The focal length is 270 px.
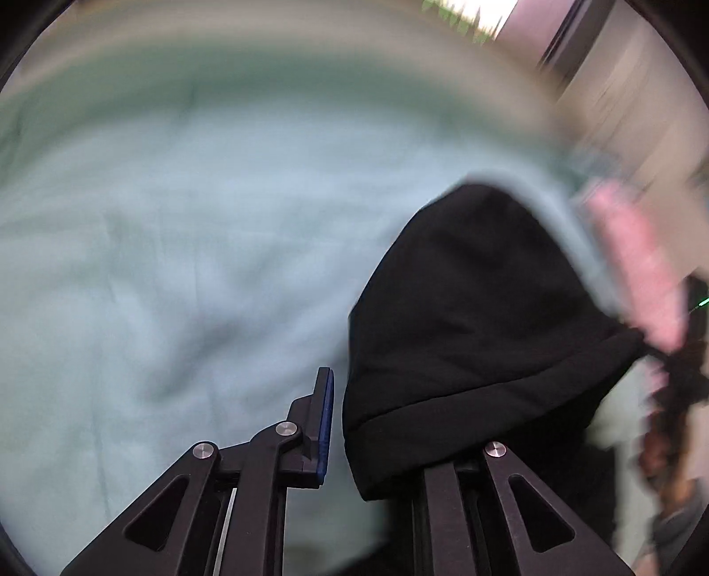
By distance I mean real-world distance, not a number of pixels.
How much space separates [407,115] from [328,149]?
0.162 metres

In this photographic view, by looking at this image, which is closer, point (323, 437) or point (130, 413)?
point (323, 437)

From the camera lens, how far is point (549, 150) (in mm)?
409

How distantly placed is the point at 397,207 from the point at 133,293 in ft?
0.699

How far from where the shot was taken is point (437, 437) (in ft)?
0.238

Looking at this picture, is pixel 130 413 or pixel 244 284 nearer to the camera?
pixel 130 413

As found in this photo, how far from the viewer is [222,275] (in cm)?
15.2

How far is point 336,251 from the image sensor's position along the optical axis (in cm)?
18.8

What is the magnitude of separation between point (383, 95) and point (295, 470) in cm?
40.0

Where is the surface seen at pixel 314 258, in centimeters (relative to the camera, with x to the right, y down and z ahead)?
(-2.3, -2.8, 17.9)

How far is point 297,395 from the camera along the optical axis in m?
0.138

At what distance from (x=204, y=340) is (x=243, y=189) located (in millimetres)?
116

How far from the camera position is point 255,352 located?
5.54 inches

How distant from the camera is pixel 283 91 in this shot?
0.245 metres

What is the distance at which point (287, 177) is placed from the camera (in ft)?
0.658

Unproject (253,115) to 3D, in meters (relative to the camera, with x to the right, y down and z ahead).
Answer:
(-0.098, -0.188, 0.218)

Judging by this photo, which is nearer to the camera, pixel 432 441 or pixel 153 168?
pixel 432 441
